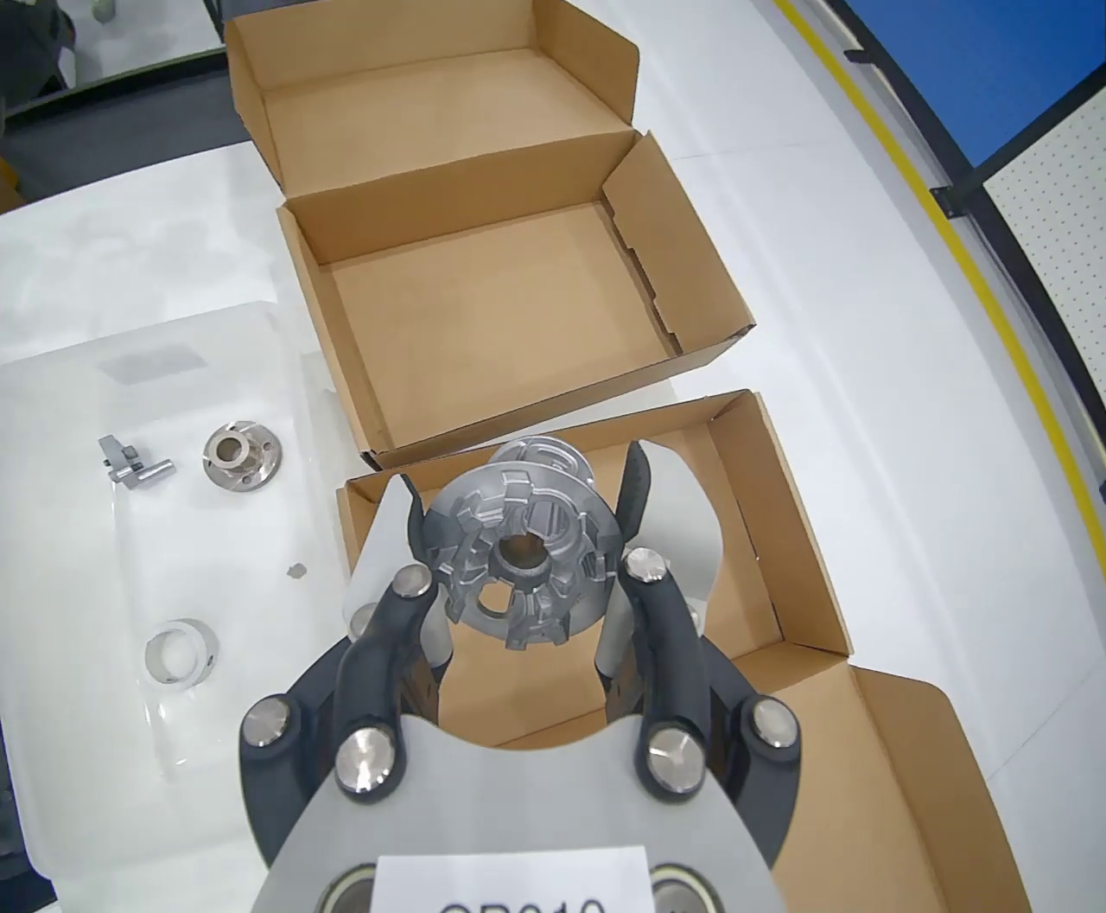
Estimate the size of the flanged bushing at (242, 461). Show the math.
Physical size ≈ 5.5 cm
Endpoints: (242, 421), (242, 492)
Size in pixels = 492 - 421 = 71 px
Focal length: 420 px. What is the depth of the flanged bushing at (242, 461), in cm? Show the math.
Depth = focal length · physical size / size in pixels = 420 · 5.5 / 71 = 32.5 cm
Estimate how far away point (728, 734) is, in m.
0.074
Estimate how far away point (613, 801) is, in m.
0.056
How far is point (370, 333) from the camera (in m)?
0.359
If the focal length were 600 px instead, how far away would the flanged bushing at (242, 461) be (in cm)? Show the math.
Depth = focal length · physical size / size in pixels = 600 · 5.5 / 71 = 46.5 cm
